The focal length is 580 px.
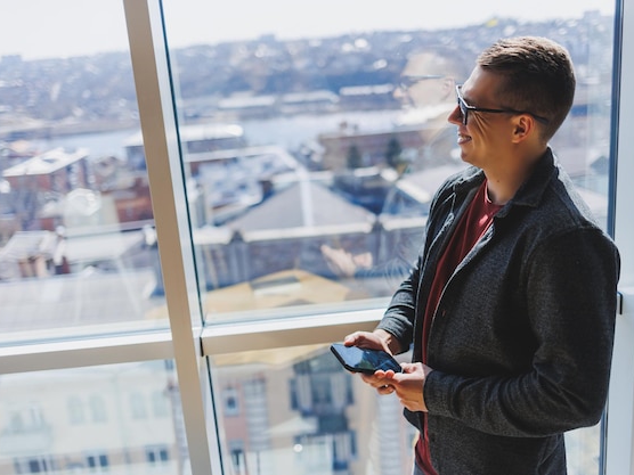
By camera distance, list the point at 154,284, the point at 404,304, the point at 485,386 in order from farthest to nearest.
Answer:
the point at 154,284 > the point at 404,304 > the point at 485,386

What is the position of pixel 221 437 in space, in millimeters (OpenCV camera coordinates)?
(-325, 685, 1983)

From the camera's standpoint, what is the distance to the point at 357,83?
178 cm

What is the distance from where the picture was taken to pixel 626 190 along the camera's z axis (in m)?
1.78

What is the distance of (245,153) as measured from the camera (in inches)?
71.0

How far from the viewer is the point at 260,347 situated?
181cm

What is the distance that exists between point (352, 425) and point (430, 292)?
2.77 ft

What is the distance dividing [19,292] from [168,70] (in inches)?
33.1

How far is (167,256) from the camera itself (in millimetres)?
1644

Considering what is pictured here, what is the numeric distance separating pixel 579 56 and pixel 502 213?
903 mm

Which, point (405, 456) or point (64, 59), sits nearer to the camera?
point (64, 59)

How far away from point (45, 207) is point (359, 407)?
121 centimetres

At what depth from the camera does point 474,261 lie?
124cm

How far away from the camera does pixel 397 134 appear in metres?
1.82

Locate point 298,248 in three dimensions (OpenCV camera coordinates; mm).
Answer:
(-61, 37, 1876)

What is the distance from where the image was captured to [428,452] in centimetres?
145

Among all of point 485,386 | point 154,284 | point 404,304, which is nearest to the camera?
point 485,386

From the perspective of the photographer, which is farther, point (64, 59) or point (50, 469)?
point (50, 469)

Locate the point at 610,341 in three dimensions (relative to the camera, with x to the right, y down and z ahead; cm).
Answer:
(57, 20, 111)

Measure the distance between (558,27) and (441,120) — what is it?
1.49 ft

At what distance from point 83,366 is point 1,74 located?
0.91m

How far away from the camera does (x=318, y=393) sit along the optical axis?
2000mm
